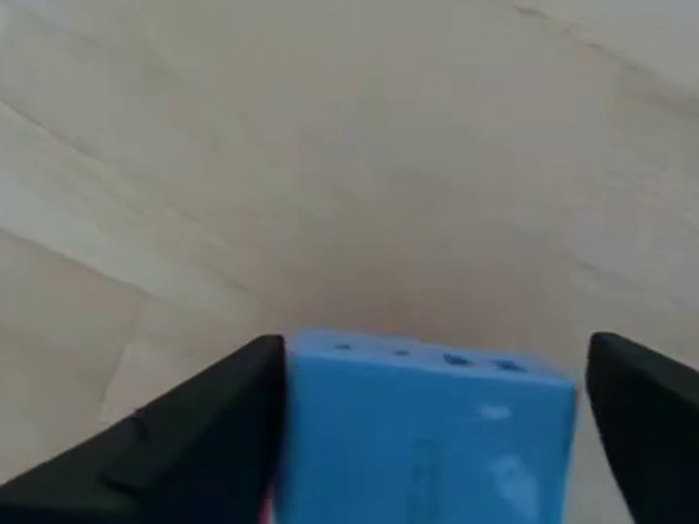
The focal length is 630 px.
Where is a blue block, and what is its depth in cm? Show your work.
Location: (418, 474)
Opposite edges: (279, 467), (563, 495)
Size in pixels = sqrt((563 - 279)^2 + (495 - 467)^2) = 285 px
True size: about 4.4 cm
Depth = focal length * true size / size in pixels = 630 * 4.4 / 285 = 9.7 cm
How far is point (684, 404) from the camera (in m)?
0.078
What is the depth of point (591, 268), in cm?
15.1
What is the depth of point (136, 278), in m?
0.144
